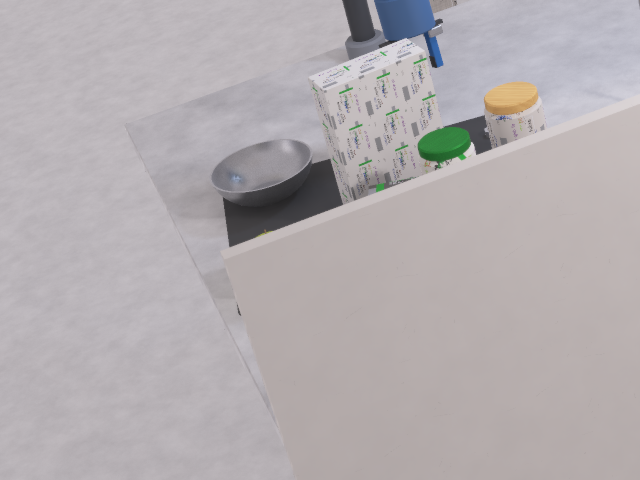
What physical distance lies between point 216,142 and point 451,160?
634mm

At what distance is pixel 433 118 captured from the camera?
2.185m

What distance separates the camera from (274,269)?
1584mm

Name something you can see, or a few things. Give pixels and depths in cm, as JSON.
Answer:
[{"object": "bowl", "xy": [262, 172], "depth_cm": 240.2}]

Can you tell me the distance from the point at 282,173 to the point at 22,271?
1.980 meters

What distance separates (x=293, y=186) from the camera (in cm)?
229.3

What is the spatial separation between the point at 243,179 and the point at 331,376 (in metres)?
0.785

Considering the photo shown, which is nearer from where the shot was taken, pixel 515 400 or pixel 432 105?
pixel 515 400

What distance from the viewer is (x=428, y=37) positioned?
7.667ft

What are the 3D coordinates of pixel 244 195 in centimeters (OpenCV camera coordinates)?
(-10.9, -6.4, 227.9)

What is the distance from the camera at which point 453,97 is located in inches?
98.03

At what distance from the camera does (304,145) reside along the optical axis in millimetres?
2362

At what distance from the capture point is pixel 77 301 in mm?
3998

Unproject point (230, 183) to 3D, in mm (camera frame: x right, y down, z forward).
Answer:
(-135, -85, 2379)

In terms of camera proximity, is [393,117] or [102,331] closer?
[393,117]

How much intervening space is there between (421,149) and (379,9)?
0.333 metres

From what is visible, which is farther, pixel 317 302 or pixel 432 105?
pixel 432 105

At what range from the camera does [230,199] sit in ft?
7.563
